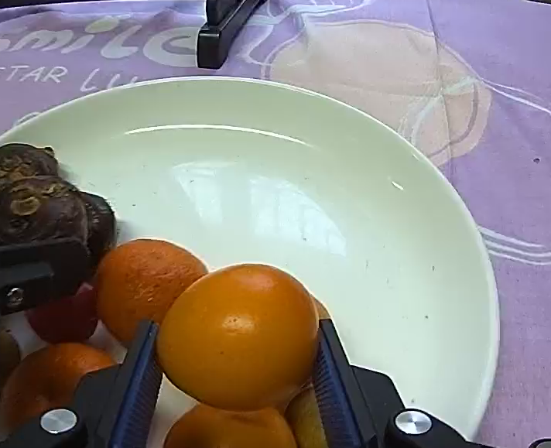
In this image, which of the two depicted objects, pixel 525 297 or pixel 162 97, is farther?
pixel 162 97

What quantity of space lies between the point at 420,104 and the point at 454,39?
0.10m

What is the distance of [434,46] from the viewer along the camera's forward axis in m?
0.32

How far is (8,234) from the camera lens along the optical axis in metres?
0.14

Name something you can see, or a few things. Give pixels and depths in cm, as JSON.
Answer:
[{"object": "orange fruit", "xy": [239, 336], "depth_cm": 10.0}]

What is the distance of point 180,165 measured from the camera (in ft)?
0.81

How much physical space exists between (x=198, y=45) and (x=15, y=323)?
24.2cm

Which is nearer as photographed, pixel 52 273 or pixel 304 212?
pixel 52 273

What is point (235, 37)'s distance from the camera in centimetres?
36.5

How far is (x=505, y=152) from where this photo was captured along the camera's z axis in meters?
0.25

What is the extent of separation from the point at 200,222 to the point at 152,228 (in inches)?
0.90

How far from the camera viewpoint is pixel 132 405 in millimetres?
85

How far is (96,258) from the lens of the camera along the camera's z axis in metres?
0.17

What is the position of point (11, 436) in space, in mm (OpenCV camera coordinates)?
(-44, 37, 67)

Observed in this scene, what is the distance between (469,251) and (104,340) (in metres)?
0.14

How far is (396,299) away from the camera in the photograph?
192 mm

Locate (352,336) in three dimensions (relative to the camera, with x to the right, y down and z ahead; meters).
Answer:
(0.030, 0.044, 0.181)
